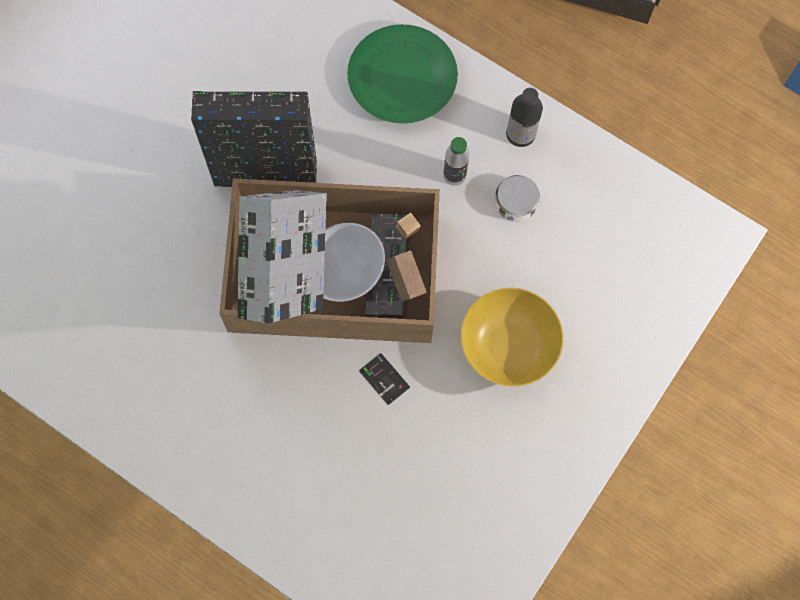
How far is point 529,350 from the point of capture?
224.3cm

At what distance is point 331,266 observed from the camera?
87.44 inches

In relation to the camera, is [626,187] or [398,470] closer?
[398,470]

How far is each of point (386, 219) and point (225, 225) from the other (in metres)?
0.319

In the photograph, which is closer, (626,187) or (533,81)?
(626,187)

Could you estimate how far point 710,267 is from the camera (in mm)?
2301

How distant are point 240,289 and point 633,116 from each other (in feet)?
5.718

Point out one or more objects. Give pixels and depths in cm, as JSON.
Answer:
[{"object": "bottle", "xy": [456, 162], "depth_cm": 224.7}]

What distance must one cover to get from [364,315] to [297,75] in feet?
1.707

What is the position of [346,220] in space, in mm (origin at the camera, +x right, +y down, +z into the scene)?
(-103, -153, 2319)

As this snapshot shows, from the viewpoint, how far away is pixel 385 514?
215.4 cm

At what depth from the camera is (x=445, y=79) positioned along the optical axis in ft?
7.876

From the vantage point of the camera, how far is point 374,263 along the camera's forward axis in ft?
7.208

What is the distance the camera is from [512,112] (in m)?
2.273

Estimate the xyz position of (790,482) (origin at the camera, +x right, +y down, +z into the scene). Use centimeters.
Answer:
(100.6, 47.0, 311.2)

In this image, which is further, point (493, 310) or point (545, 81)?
point (545, 81)

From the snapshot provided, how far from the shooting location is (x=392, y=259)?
215.4cm

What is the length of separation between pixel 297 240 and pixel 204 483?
47.8cm
